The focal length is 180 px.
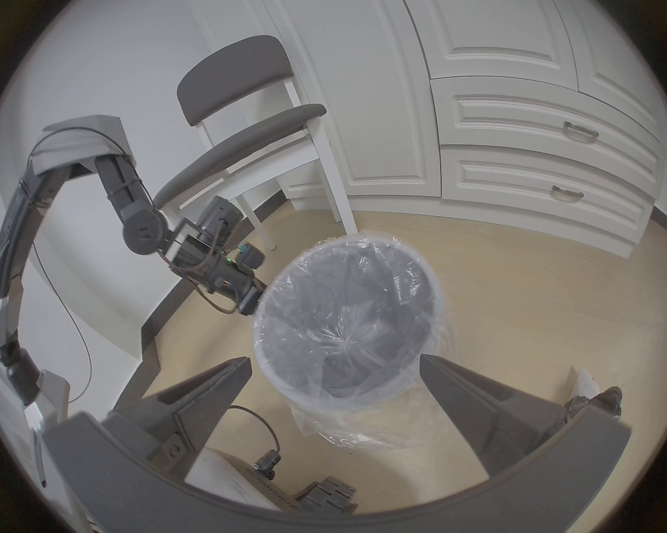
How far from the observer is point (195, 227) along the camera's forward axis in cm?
21.4

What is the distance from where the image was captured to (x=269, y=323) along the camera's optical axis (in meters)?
0.225

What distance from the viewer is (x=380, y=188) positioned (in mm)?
655

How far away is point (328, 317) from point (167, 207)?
0.391m

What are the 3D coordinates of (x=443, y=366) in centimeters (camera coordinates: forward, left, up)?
(7.1, -5.1, -4.6)

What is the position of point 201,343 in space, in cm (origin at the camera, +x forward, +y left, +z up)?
(56.0, 49.1, -28.4)

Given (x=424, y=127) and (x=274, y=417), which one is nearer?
(x=274, y=417)

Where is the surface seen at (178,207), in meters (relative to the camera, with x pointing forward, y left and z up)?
(0.297, 0.316, 0.122)

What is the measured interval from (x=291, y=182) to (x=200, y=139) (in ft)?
1.781

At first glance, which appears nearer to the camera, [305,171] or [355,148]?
[355,148]

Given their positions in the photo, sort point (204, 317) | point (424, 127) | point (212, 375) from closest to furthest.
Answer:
point (212, 375) < point (424, 127) < point (204, 317)

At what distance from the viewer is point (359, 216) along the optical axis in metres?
0.788

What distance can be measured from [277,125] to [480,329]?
0.545m

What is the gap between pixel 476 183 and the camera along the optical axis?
1.446 ft

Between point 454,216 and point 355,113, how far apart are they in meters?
0.485

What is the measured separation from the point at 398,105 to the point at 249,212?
65.1 centimetres

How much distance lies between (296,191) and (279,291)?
799 millimetres

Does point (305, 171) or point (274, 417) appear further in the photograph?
point (305, 171)

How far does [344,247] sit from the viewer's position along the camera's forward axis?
304mm

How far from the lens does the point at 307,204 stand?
0.975 metres

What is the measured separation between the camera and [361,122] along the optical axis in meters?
0.499

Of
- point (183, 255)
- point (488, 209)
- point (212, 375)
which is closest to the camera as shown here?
point (212, 375)

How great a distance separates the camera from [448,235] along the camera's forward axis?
539 mm
